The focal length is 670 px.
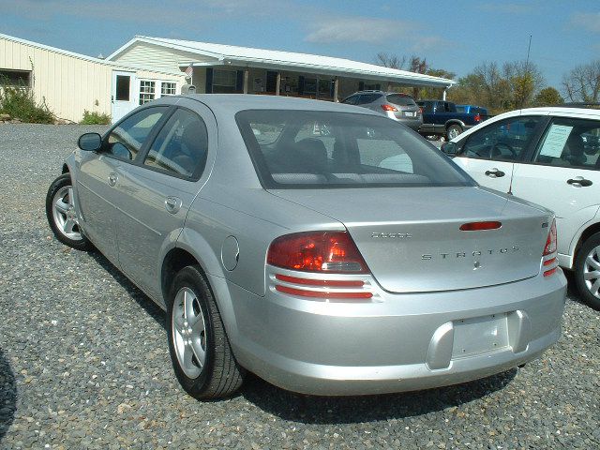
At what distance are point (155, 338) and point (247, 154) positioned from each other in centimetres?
145

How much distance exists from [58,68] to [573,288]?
84.1 ft

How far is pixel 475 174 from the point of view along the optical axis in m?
6.44

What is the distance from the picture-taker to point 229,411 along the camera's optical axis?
3.35 meters

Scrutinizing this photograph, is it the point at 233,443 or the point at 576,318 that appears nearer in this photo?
the point at 233,443

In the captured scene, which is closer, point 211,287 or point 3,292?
point 211,287

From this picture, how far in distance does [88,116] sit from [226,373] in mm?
25679

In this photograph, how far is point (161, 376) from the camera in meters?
3.68

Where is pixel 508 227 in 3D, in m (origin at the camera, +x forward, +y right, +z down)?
(3.13, 0.97, 0.01)

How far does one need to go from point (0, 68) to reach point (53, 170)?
1768cm

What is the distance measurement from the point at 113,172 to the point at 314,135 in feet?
5.20

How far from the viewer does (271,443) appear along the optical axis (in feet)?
10.1

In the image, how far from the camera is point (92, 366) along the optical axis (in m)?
3.76

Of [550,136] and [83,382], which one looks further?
[550,136]

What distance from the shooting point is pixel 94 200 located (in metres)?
5.04

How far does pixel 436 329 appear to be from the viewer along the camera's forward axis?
284 centimetres

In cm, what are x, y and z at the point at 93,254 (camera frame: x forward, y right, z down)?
(606, -187, 27)

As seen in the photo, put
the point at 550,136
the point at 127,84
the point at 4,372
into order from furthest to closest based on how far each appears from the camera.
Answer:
the point at 127,84, the point at 550,136, the point at 4,372

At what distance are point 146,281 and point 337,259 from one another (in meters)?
1.72

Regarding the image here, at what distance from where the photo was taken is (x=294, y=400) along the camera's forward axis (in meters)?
3.51

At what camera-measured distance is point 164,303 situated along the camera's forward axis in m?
3.90

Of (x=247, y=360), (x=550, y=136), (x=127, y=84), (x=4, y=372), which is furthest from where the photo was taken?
(x=127, y=84)

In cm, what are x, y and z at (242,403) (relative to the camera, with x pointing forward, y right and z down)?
(343, -29, 91)
